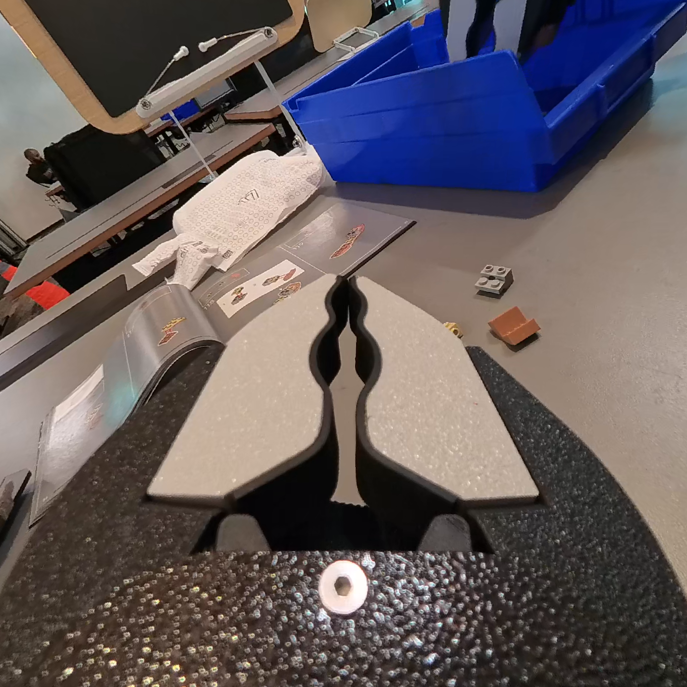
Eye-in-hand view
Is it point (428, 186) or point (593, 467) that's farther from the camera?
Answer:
I'd go with point (428, 186).
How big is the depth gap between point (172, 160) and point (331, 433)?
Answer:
Roughly 2019 mm farther from the camera.
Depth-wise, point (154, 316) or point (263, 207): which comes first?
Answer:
It looks like point (154, 316) is nearer.
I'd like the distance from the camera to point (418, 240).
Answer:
Close to 309 mm.
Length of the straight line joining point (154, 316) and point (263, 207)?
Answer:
Roughly 197 mm in a straight line.
